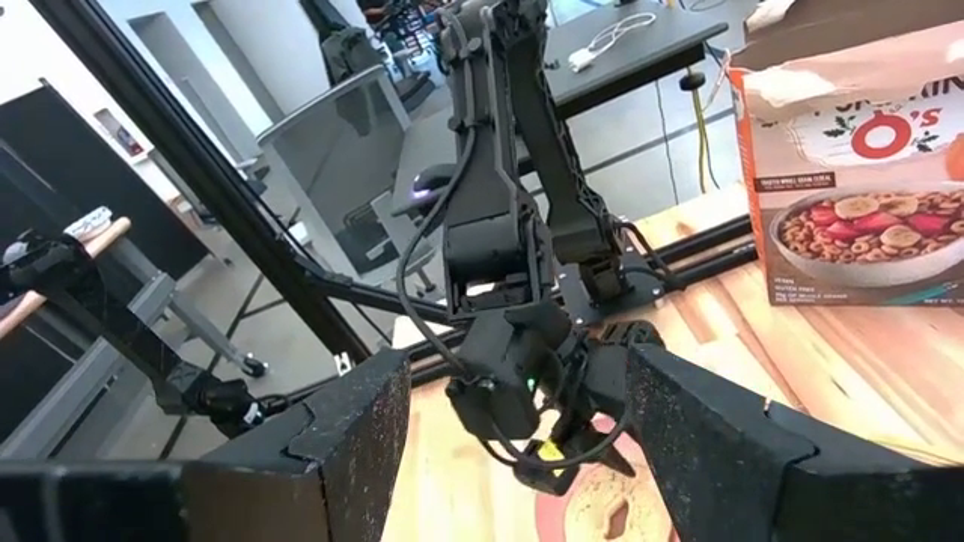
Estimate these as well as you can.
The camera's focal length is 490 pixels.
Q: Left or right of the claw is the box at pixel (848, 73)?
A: Right, judging by the image.
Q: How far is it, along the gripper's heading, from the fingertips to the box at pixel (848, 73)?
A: Estimated 298 millimeters.
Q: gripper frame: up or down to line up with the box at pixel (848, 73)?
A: Move up.
